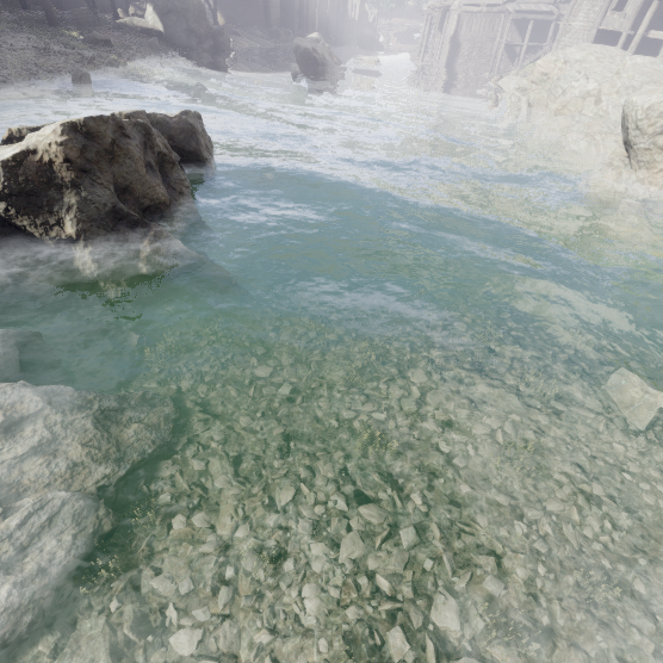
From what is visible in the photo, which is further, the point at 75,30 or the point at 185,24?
the point at 185,24

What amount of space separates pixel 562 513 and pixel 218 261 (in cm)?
548

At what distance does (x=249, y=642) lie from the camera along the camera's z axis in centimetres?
284

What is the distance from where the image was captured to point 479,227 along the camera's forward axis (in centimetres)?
1010

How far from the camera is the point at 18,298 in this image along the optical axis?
506 centimetres

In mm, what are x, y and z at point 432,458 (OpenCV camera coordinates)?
(1089, 1373, 4071)

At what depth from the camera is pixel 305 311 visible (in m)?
6.03

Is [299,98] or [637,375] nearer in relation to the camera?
[637,375]

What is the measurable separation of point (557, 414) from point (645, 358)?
2290 millimetres

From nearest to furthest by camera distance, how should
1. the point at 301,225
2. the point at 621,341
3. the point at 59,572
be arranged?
the point at 59,572 < the point at 621,341 < the point at 301,225

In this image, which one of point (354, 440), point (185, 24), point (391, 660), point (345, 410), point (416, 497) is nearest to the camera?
point (391, 660)

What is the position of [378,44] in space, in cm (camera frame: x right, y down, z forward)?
(798, -4813, 6461)

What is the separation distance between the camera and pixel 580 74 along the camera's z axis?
1921 cm

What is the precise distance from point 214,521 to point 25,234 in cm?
408

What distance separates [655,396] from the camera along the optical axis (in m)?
4.53

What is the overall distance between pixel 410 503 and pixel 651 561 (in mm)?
2128

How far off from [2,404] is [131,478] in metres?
1.32

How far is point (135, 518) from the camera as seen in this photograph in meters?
3.52

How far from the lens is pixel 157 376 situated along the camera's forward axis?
493 cm

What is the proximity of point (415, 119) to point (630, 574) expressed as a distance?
2504 centimetres

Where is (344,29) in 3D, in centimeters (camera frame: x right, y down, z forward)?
(249, -5840, 7457)

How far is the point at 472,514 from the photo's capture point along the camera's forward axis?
11.8 feet
